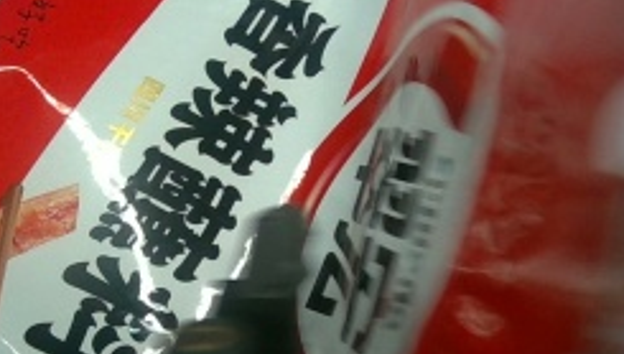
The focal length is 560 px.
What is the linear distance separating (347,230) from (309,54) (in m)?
0.062

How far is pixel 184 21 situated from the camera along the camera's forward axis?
155mm

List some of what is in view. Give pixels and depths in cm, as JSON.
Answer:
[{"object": "bag", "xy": [154, 169], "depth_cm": 13.3}]

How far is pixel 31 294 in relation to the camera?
119 millimetres

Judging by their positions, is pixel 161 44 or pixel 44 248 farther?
pixel 161 44

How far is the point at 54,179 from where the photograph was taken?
0.432 ft

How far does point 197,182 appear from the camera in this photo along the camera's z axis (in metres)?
0.131

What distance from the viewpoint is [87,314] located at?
4.63 inches

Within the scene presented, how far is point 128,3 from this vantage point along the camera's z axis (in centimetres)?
15.9

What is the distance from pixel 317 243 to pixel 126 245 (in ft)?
0.162

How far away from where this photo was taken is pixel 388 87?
0.121 meters

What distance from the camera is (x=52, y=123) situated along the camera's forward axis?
0.457 ft

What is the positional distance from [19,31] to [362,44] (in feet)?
0.312

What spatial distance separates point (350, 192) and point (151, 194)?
0.048 meters

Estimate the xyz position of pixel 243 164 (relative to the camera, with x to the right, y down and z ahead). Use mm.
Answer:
(-16, -3, 133)

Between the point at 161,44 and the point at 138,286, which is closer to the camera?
the point at 138,286

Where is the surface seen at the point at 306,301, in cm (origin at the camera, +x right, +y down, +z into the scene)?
(-0.1, 2.1, 9.3)
